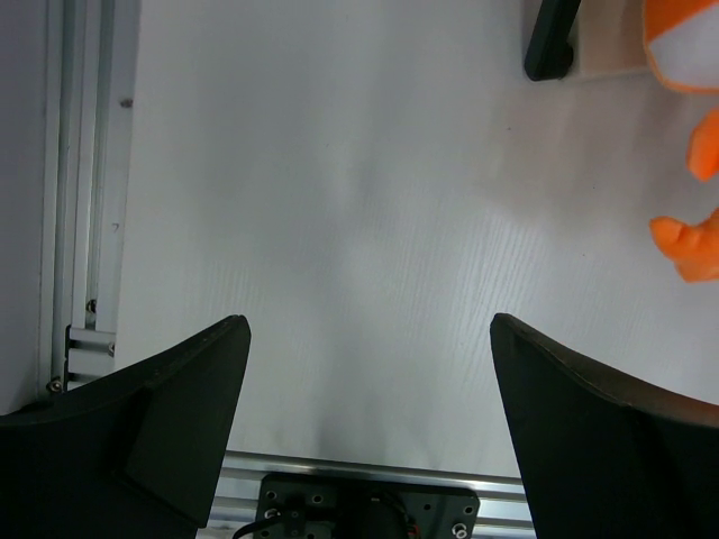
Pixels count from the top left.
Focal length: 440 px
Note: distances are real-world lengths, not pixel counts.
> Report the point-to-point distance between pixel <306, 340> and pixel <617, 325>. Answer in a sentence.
The straight-line distance between pixel <306, 340> and pixel <617, 325> is 27.1 cm.
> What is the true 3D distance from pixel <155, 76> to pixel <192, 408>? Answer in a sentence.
The real-world distance between pixel <155, 76> and pixel <192, 408> is approximately 27.4 cm.
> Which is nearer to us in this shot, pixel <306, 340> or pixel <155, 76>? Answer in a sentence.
Between pixel <306, 340> and pixel <155, 76>, the lens is nearest to pixel <155, 76>.
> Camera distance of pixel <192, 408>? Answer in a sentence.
In this image, the depth of pixel <192, 408> is roughly 10.3 cm.
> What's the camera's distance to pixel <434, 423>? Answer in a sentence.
The camera is separated from pixel <434, 423> by 38.7 cm.
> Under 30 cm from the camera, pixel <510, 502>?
No
